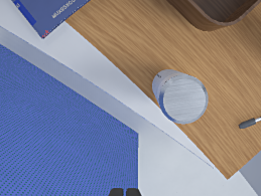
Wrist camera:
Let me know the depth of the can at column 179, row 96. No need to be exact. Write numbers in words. Twenty-five centimetres.
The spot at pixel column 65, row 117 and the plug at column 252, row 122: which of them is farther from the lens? The spot at pixel column 65, row 117.
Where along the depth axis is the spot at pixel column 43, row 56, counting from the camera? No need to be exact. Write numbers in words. One hundred twenty-four centimetres.
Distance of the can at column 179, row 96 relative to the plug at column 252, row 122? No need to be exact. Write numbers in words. Twenty centimetres.
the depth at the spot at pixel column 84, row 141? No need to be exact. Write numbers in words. Seventy-nine centimetres.
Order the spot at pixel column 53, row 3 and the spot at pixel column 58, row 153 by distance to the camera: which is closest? The spot at pixel column 53, row 3.
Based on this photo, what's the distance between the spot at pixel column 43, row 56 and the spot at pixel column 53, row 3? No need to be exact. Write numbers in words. Ninety-five centimetres.
